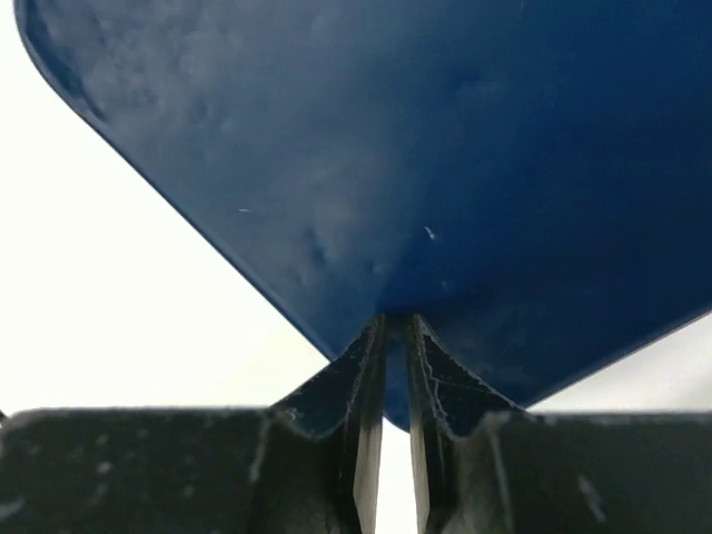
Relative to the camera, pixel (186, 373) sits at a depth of 24.7 cm.
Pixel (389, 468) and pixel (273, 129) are 18.8 cm apart.
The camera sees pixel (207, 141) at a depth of 14.2 cm.
